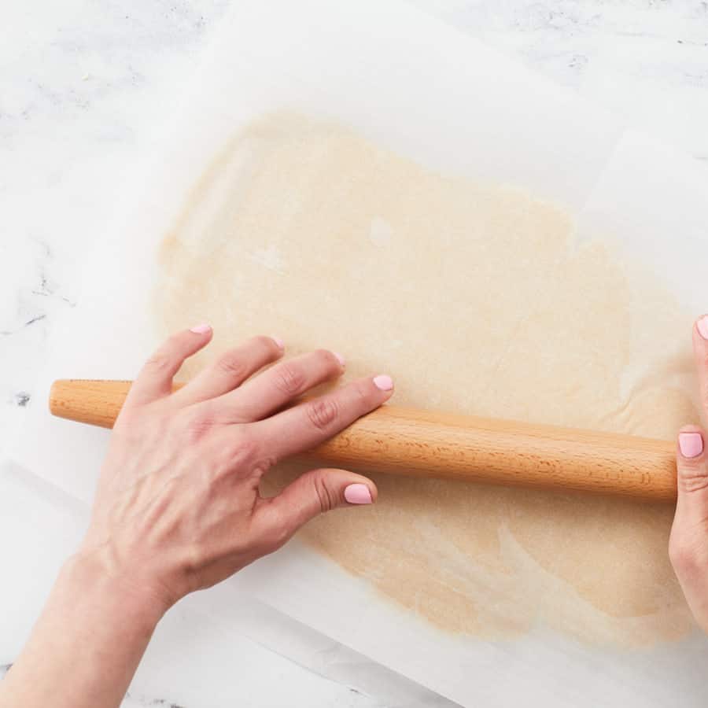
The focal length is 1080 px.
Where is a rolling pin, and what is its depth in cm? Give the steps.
Pixel: (450, 445)
Edge pixels: (49, 398), (672, 473)
Span in pixels = sqrt((672 - 49)^2 + (473 - 398)^2) = 627 px
Real span: about 31.2 cm
Depth = focal length * real span / span in pixels = 1080 * 31.2 / 627 = 53.7 cm
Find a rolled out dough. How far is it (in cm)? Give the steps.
Pixel: (448, 352)
Edge pixels: (241, 133), (686, 632)
Span in pixels = sqrt((686 - 241)^2 + (632 - 133)^2) = 669 px
Real span: about 35.7 cm
Depth = focal length * real span / span in pixels = 1080 * 35.7 / 669 = 57.6 cm
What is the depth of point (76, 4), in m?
0.61
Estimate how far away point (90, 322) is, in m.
0.59
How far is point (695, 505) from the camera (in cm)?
53.6
